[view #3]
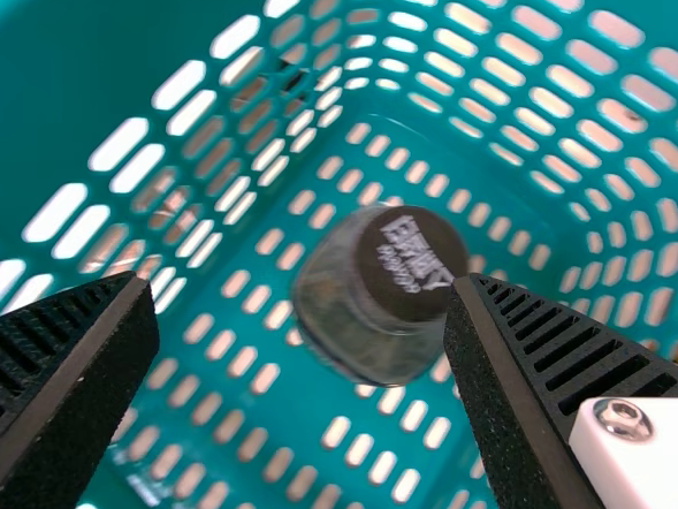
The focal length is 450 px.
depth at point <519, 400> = 0.078 m
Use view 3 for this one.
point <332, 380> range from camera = 0.290 m
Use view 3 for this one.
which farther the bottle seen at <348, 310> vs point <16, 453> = the bottle seen at <348, 310>
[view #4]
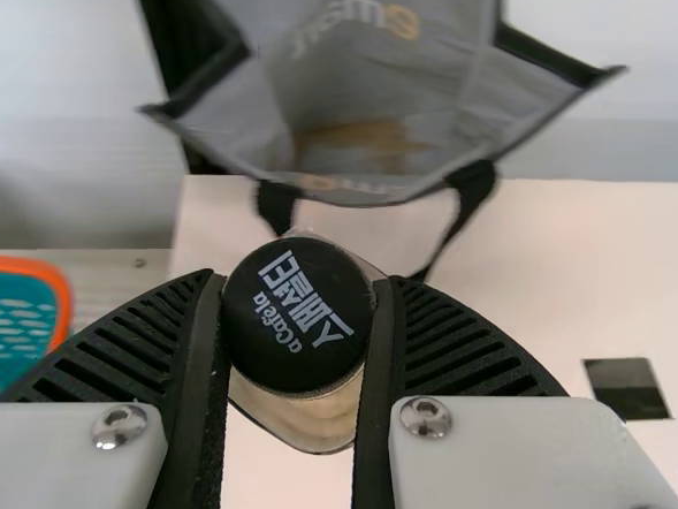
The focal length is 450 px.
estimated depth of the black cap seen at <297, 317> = 0.108 m
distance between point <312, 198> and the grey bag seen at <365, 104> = 0.355 m
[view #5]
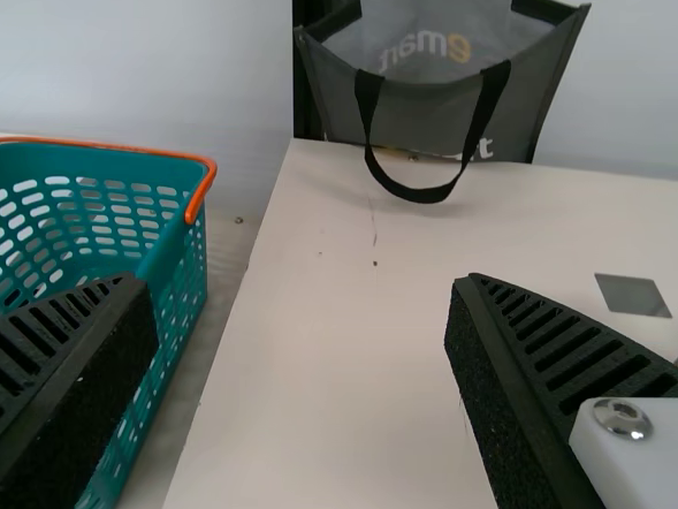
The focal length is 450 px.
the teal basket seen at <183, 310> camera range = 0.489 m
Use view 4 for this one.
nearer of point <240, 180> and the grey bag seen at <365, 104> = point <240, 180>
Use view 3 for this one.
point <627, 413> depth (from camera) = 0.066 m
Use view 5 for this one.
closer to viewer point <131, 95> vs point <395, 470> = point <395, 470>
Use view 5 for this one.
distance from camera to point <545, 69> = 0.453 m
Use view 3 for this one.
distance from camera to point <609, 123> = 0.253 m
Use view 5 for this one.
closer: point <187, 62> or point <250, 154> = point <187, 62>
